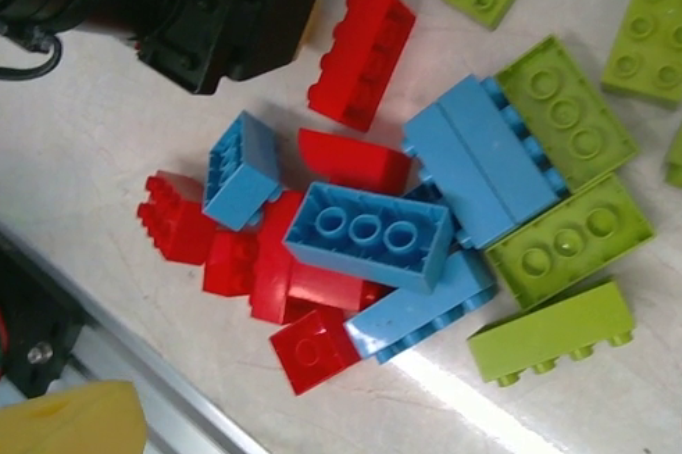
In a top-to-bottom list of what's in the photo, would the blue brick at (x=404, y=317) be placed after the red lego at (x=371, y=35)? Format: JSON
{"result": "yes"}
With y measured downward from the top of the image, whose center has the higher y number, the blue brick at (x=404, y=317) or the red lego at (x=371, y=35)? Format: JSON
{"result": "the blue brick"}
